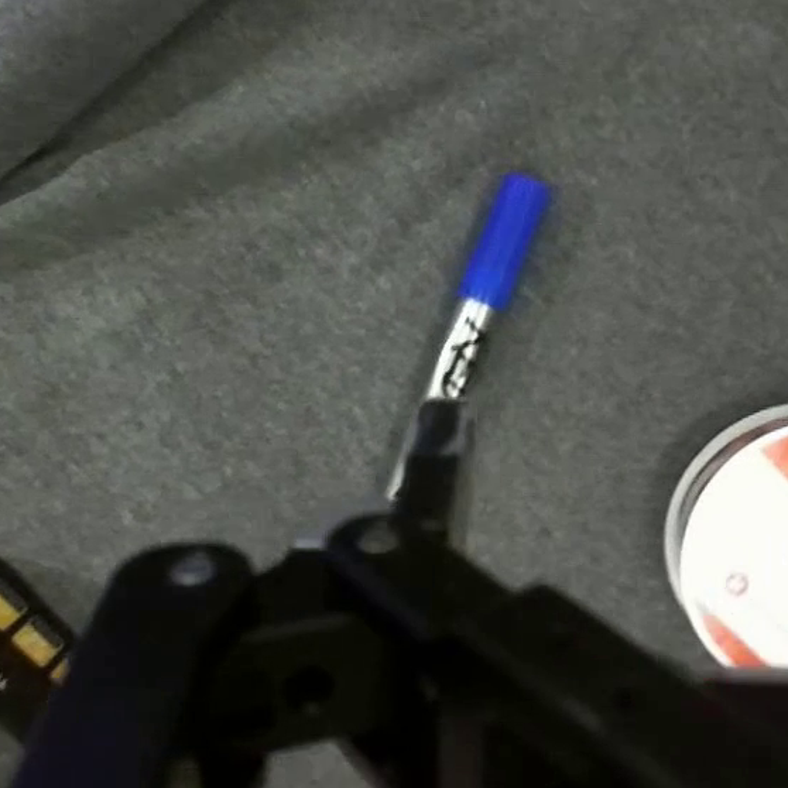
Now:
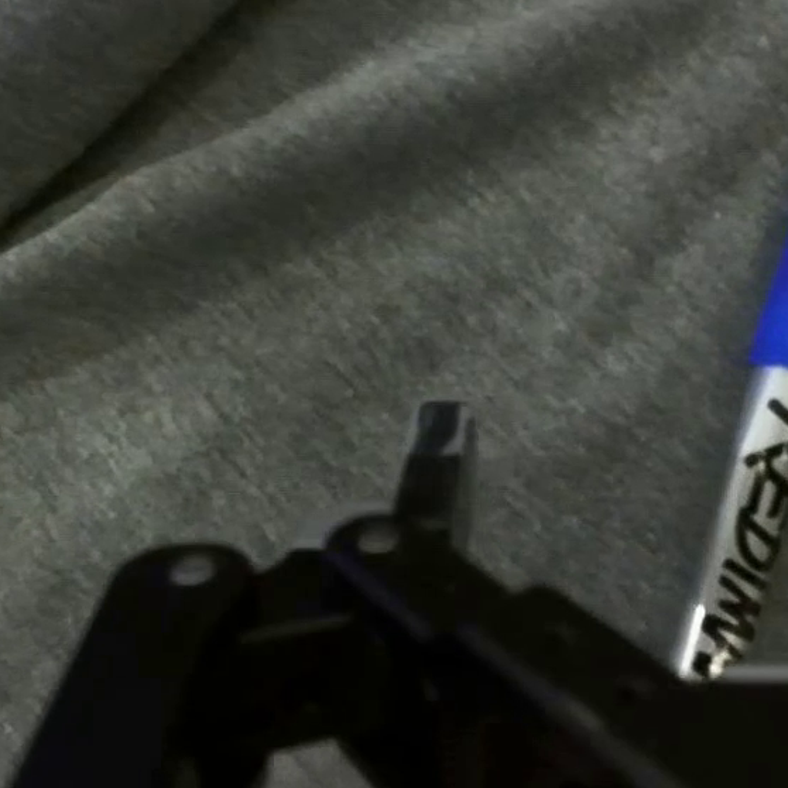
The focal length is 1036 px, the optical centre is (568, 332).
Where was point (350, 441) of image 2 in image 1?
[228, 319]
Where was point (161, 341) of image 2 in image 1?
[107, 252]
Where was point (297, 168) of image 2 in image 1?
[195, 160]
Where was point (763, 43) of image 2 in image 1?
[482, 104]
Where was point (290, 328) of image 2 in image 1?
[189, 250]
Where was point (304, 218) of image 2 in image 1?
[198, 186]
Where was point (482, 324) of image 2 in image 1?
[307, 255]
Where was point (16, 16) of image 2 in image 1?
[20, 70]
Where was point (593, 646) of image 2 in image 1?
on the gripper
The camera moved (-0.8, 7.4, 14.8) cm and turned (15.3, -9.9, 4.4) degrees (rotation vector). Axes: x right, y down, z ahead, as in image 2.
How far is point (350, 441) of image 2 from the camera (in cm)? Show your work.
In image 1: (228, 319)
Lens distortion: small
Corrected for the turn = (228, 319) rotated by (-15.3, 9.9, -4.4) degrees = (421, 616)
Disparity in y = 616 − 441 = 175 px
Pixels from centre = 616 − 332 = 284 px
Depth = (focal length × move down − pixels from centre × move ahead) / disparity = (1036 × 7.4 − 284 × 14.8) / 175 = (7666.4 − 4203.2) / 175 = 3463.2 / 175 = 19.8 cm
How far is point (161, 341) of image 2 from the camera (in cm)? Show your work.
In image 1: (107, 252)
Lens distortion: small
Corrected for the turn = (107, 252) rotated by (-15.3, 9.9, -4.4) degrees = (308, 556)
Disparity in y = 556 − 341 = 215 px
Pixels from centre = 556 − 332 = 224 px
Depth = (focal length × move down − pixels from centre × move ahead) / disparity = (1036 × 7.4 − 224 × 14.8) / 215 = (7666.4 − 3315.2) / 215 = 4351.2 / 215 = 20.2 cm
